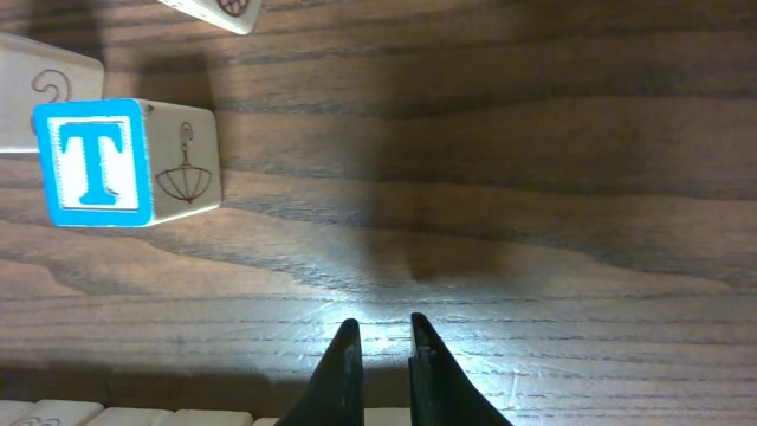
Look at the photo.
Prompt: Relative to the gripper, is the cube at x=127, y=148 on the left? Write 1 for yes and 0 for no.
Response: 1

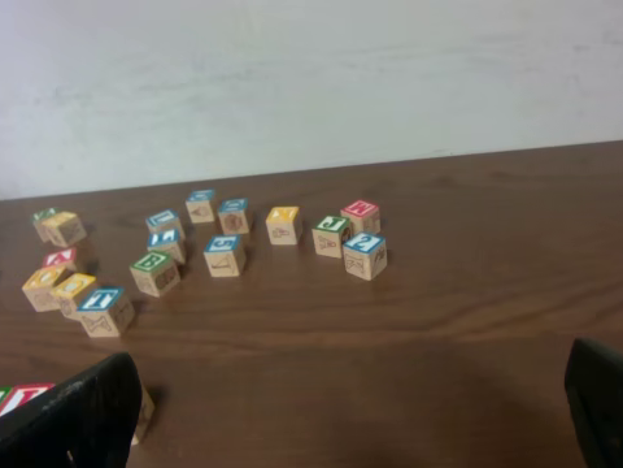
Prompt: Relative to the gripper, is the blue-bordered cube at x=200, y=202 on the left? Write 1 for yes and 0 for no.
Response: 1

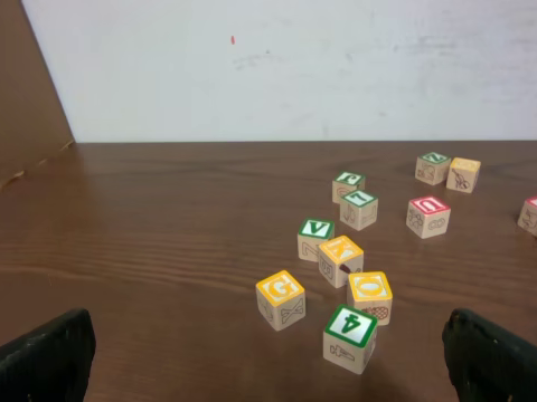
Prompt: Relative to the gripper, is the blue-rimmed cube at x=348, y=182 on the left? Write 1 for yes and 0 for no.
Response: 0

